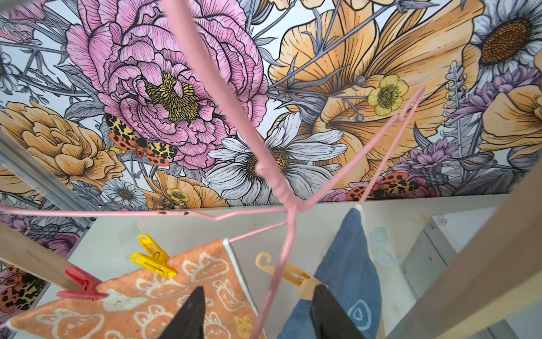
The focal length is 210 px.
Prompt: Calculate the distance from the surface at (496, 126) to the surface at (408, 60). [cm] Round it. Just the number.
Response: 21

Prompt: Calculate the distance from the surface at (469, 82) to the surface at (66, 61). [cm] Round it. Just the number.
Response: 66

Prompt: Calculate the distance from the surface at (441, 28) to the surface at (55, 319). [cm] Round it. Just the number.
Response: 59

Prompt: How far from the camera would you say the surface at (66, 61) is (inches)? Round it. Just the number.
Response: 14

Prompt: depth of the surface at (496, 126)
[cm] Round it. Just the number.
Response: 39

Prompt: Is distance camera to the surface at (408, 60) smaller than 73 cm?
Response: yes

